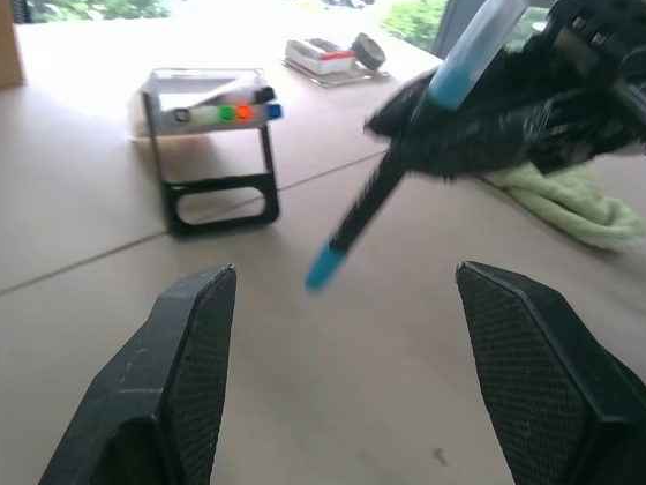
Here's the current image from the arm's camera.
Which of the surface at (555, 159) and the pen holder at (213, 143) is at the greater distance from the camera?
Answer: pen holder at (213, 143)
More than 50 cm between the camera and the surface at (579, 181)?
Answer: nope
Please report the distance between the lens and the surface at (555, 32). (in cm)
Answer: 16.3
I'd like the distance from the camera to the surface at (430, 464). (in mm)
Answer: 200
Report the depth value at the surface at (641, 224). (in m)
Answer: 0.381
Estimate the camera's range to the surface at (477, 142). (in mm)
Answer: 151
